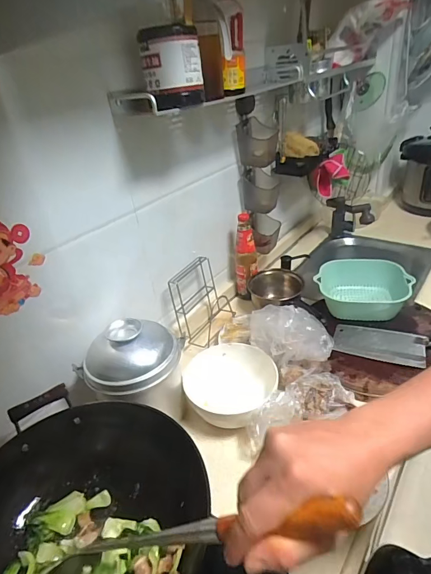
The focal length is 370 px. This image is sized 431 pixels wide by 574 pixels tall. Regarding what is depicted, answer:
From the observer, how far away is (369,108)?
1407 mm

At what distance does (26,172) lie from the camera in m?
0.676

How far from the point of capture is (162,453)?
1.922 feet

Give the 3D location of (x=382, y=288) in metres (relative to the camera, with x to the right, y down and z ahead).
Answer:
(0.481, 0.006, 1.062)

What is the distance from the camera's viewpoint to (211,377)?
2.878ft

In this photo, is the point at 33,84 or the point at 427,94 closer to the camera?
the point at 33,84

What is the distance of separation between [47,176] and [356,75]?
1.185m

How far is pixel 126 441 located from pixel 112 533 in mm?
130

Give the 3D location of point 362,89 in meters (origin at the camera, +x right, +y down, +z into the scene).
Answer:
(0.562, -0.757, 1.406)

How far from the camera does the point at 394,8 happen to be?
47.06 inches

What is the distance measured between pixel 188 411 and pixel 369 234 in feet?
3.561

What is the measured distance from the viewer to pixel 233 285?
1.209 m

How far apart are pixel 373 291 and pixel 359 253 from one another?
0.448 m

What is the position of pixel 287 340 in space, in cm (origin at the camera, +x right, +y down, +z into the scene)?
(15.8, 11.8, 80.0)

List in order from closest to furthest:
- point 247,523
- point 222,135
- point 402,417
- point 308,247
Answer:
point 247,523 → point 402,417 → point 222,135 → point 308,247

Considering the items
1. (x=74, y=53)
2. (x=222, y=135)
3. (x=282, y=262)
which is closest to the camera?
(x=74, y=53)

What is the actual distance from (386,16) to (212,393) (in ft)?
4.153

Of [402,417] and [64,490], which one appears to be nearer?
[402,417]

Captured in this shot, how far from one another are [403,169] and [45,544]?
6.694 feet

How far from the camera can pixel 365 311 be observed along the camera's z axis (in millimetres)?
934

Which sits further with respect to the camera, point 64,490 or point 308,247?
point 308,247

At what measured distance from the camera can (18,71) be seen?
0.582m

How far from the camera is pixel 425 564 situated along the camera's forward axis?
2.107 ft
